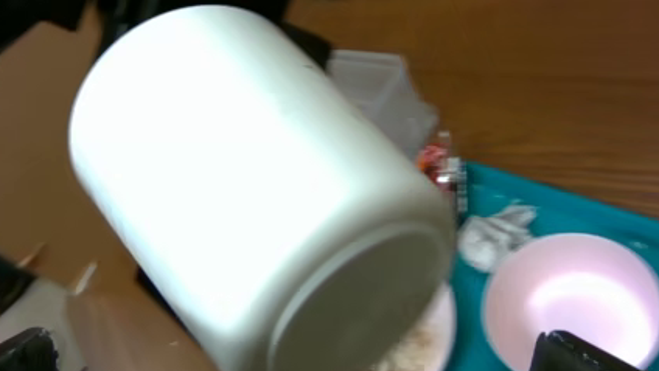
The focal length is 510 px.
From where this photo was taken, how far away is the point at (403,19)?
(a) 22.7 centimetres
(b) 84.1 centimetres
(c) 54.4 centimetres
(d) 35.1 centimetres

(b)

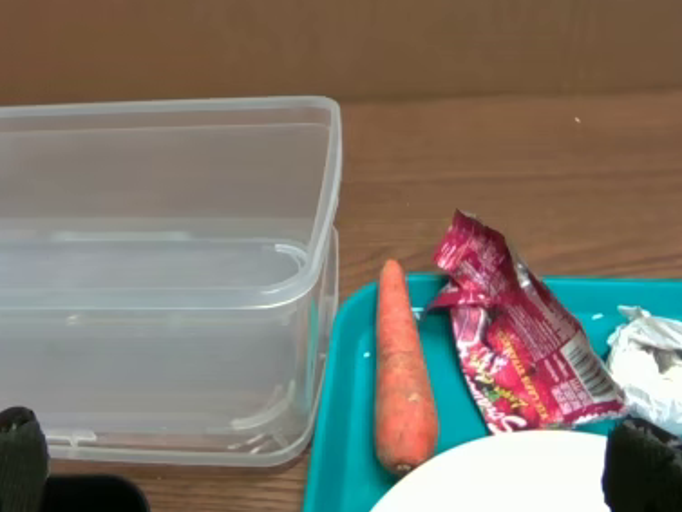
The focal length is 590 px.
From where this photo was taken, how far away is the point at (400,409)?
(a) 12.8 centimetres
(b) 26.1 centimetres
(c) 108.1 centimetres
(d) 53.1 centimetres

(b)

